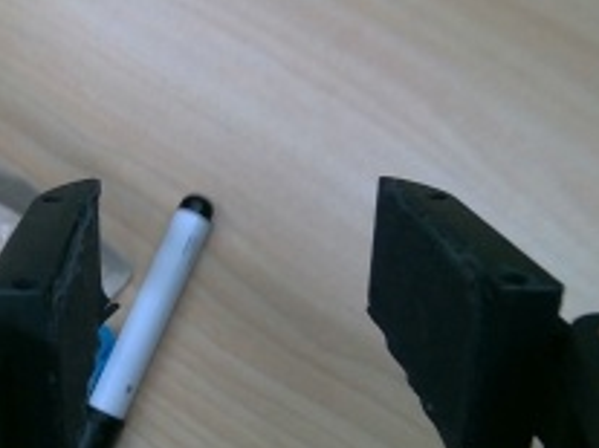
Along the camera's viewing axis, the black-tipped marker at (143,319) is 23 cm out.
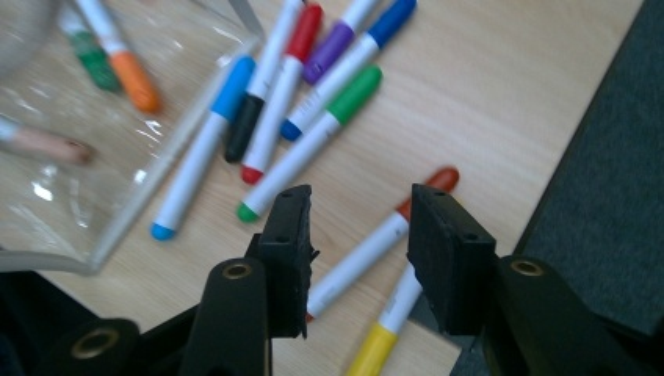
Along the camera's viewing axis, pixel (586,140) is 88 cm out.
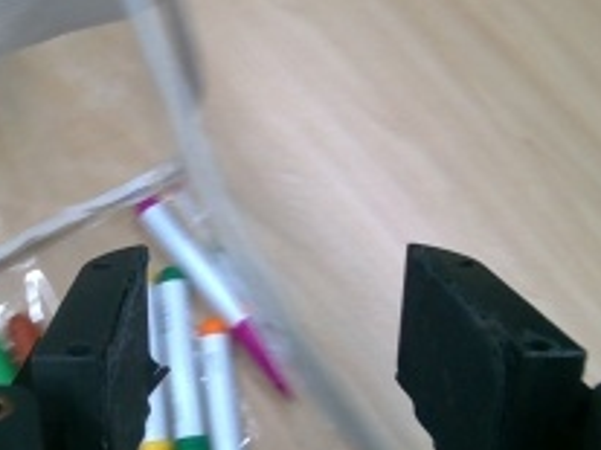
Along the camera's viewing axis, the markers at (187,396) is 30 cm out.
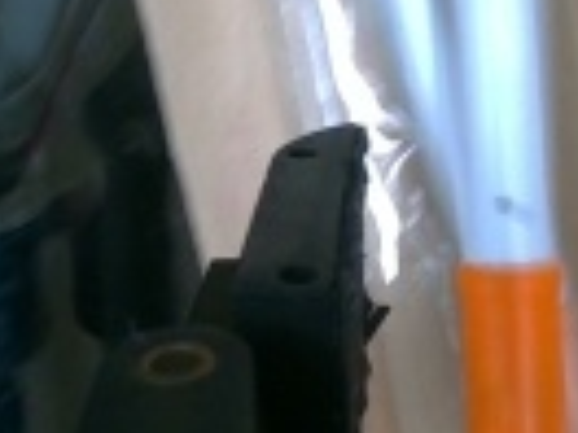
Along the camera's viewing axis, the orange-capped marker at (501,159) is 16 cm out.
